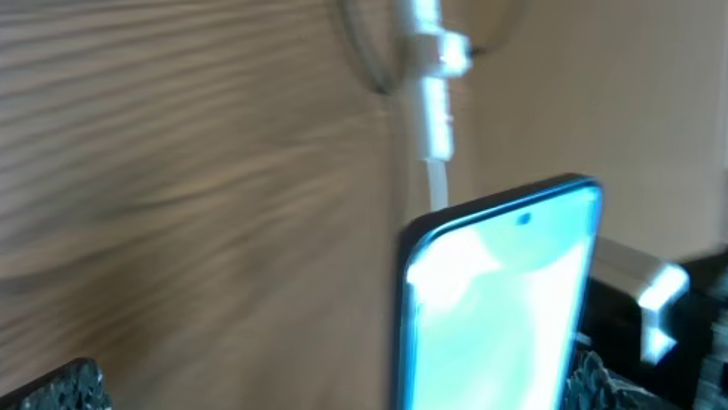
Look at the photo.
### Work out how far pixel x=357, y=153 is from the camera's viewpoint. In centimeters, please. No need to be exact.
42cm

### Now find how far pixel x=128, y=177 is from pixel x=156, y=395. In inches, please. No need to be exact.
4in

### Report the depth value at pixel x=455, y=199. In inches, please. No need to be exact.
31in

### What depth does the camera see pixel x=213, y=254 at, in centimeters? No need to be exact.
24cm

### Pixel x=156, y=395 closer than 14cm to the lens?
No

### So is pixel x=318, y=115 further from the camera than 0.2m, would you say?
Yes

